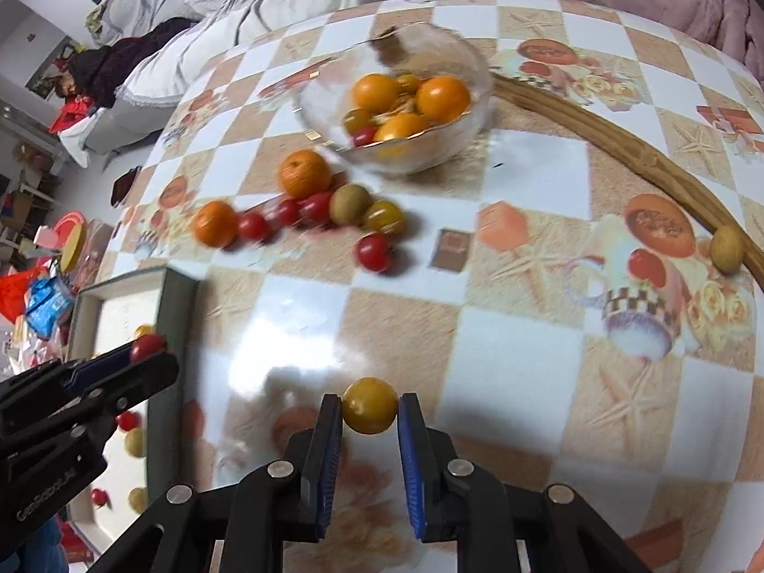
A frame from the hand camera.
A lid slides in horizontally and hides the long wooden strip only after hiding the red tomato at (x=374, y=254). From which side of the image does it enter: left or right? left
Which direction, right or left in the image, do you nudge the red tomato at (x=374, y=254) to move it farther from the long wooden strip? left
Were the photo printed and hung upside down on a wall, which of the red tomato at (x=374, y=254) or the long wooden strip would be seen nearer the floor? the long wooden strip
